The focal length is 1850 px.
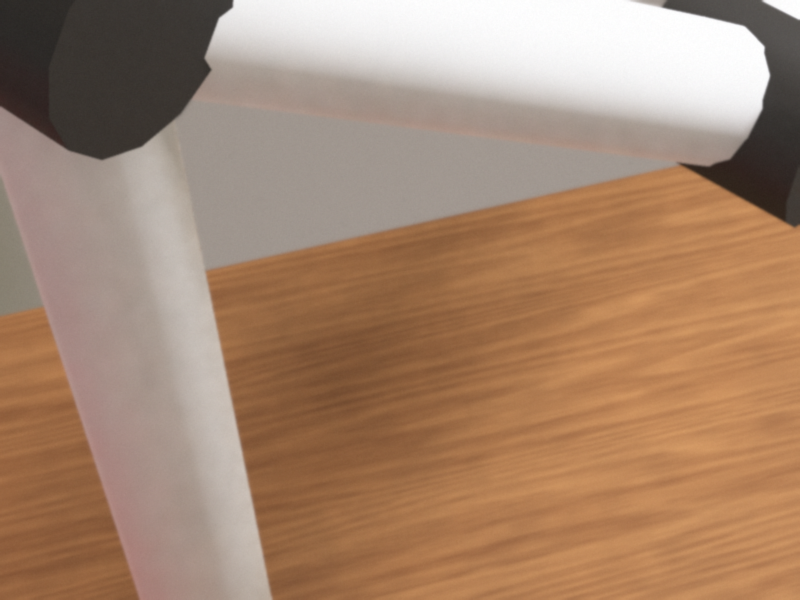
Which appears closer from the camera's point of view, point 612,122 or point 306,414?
point 612,122

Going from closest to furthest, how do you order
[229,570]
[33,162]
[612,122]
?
1. [33,162]
2. [612,122]
3. [229,570]

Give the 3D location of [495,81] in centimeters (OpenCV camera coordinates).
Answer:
(2.7, -6.1, 51.8)

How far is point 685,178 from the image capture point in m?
1.051

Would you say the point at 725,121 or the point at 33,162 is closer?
the point at 33,162

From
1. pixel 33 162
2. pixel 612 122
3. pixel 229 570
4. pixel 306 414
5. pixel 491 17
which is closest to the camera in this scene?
pixel 33 162

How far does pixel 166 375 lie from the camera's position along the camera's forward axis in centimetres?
54.5

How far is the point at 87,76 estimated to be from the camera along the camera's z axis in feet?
1.380

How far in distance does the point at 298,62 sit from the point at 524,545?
0.476 metres

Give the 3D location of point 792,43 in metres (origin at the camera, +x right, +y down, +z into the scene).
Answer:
(0.128, -0.084, 0.602)

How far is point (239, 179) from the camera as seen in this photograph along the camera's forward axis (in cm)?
201.8

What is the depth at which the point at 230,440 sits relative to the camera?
602mm

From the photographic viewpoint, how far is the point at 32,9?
408mm

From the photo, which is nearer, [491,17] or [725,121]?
[491,17]

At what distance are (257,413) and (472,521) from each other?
128mm

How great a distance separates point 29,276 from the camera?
1.938 metres

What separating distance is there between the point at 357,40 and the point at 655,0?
1.756m

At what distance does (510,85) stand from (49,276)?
0.140 m

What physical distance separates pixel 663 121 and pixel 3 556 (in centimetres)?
46.9

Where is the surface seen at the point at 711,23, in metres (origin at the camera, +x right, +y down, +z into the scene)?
(0.100, -0.089, 0.593)

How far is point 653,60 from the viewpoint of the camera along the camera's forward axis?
0.558 meters

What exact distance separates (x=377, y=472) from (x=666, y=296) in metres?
0.191

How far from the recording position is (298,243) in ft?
6.434
